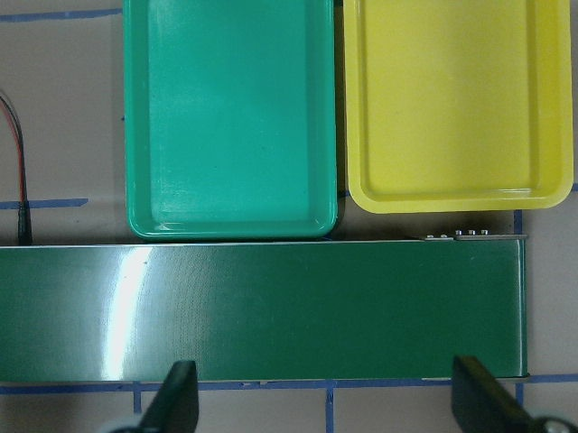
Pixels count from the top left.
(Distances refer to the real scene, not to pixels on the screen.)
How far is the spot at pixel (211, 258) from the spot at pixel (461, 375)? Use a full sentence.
The spot at pixel (211, 258) and the spot at pixel (461, 375) sit about 0.352 metres from each other.
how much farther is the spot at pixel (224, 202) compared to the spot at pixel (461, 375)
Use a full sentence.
How much farther the spot at pixel (224, 202) is than the spot at pixel (461, 375) from the camera: 0.388 metres.
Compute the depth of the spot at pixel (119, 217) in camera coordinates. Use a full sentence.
The spot at pixel (119, 217) lies at roughly 0.530 metres from the camera.
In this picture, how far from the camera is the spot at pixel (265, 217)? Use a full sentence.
From where the picture was taken, the spot at pixel (265, 217) is about 0.524 metres away.
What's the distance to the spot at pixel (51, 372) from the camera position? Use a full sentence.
The distance from the camera to the spot at pixel (51, 372) is 0.462 metres.
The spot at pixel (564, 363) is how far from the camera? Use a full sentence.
The spot at pixel (564, 363) is at a depth of 0.521 metres.
